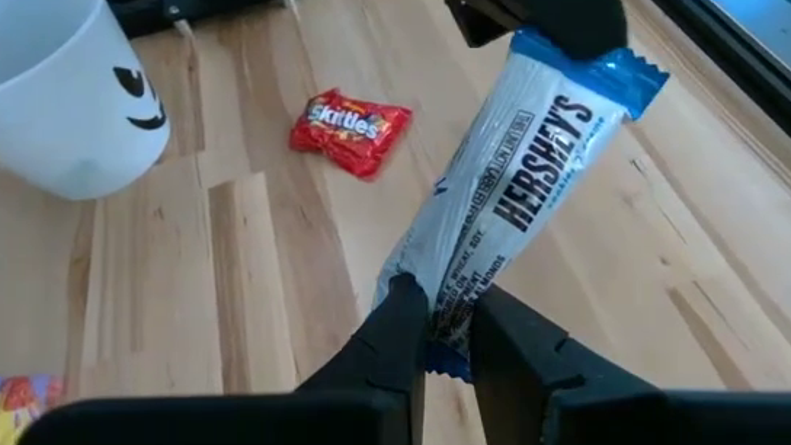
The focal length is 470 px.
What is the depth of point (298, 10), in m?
0.463
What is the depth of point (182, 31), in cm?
45.5
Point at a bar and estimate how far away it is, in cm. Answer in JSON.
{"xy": [516, 188], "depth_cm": 9.7}
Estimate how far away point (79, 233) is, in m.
0.347
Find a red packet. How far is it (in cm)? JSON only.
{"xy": [351, 130], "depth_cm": 35.4}
